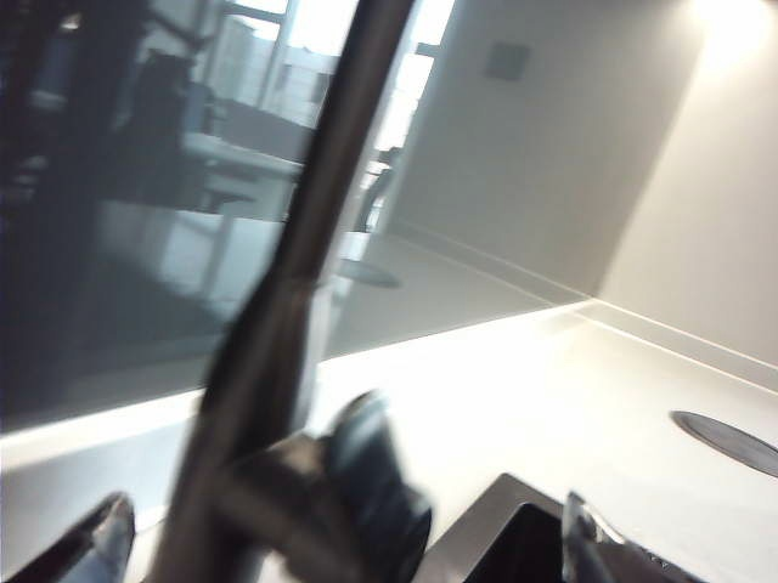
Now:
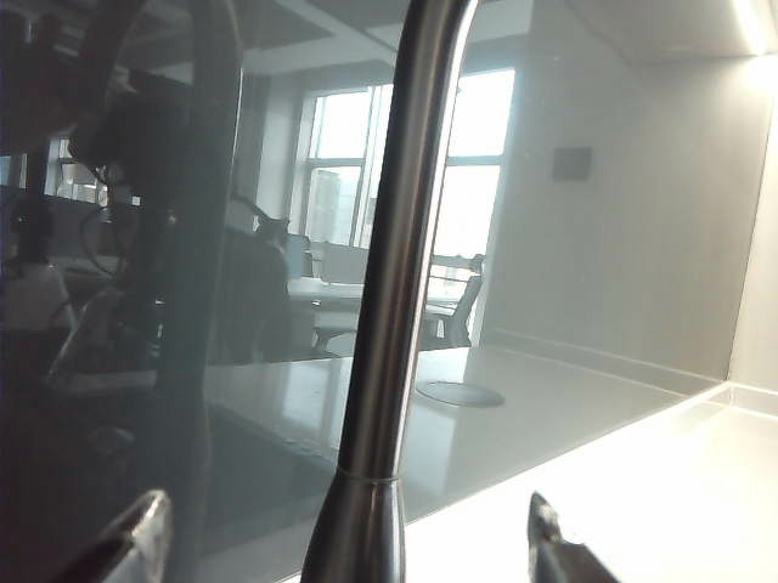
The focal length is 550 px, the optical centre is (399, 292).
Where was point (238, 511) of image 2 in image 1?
[135, 315]
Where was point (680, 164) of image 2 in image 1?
[613, 75]
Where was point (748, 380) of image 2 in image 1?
[613, 300]
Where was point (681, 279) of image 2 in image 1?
[585, 193]
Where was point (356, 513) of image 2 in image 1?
[278, 314]
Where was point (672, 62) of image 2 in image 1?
out of view
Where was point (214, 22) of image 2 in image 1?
out of view
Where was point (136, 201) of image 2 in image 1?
out of view
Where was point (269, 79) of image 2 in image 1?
out of view
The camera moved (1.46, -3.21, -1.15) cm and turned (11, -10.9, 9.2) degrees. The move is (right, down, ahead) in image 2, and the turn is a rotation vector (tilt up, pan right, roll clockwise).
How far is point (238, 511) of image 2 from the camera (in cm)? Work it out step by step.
Same point in image 1: (135, 315)
Lens distortion: small
Without the rotation = (135, 315) rotated by (-11, 10.9, -9.2) degrees = (263, 450)
Disparity in y = 450 − 511 = -61 px
Pixels from centre = 450 − 292 = 158 px
Depth = (focal length × move down − pixels from centre × move ahead) / disparity = (550 × (-3.21) − 158 × (-1.15)) / (-61) = (-1765.5 − (-181.7)) / (-61) = -1583.8 / (-61) = 26.0 cm
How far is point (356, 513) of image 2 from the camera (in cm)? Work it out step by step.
Same point in image 1: (278, 314)
Lens distortion: small
Without the rotation = (278, 314) rotated by (-11, 10.9, -9.2) degrees = (396, 431)
Disparity in y = 431 − 513 = -82 px
Pixels from centre = 431 − 292 = 139 px
Depth = (focal length × move down − pixels from centre × move ahead) / disparity = (550 × (-3.21) − 139 × (-1.15)) / (-82) = (-1765.5 − (-159.85)) / (-82) = -1605.65 / (-82) = 19.6 cm
